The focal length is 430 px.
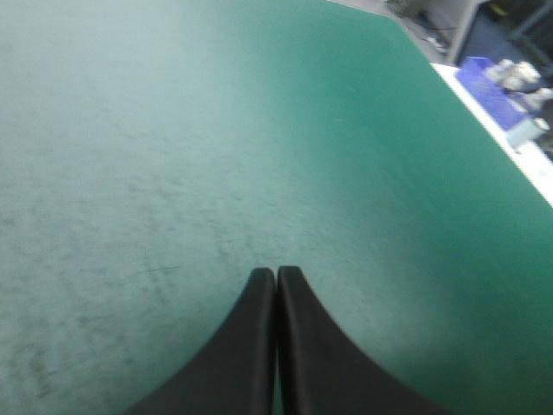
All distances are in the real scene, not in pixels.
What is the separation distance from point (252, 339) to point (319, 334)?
1.3 cm

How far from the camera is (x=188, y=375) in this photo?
71mm

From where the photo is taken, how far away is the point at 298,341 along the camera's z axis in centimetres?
8.1

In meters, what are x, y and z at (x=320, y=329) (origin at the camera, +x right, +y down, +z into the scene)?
(0.009, 0.024, 0.085)

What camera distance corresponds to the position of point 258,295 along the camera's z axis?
9.9cm

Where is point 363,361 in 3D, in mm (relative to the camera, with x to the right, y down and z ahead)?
(15, 26, 75)

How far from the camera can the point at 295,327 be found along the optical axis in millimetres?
86

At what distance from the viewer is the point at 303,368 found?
0.072 metres

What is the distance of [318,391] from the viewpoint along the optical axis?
6.5 cm

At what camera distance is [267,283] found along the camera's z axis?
0.347ft

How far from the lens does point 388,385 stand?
6.7 cm

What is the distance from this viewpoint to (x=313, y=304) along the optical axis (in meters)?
0.096

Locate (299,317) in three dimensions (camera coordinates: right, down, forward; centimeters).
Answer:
(0.5, 2.2, 9.0)
